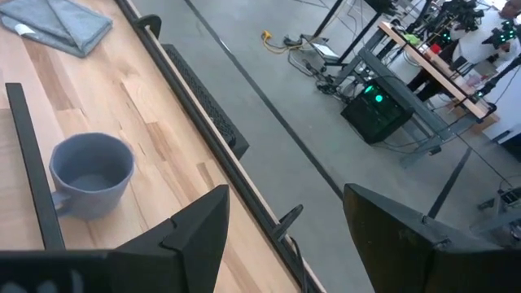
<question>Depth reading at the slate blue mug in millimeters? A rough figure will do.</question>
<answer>366 mm</answer>
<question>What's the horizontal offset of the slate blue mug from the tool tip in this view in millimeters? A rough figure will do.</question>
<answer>248 mm left</answer>
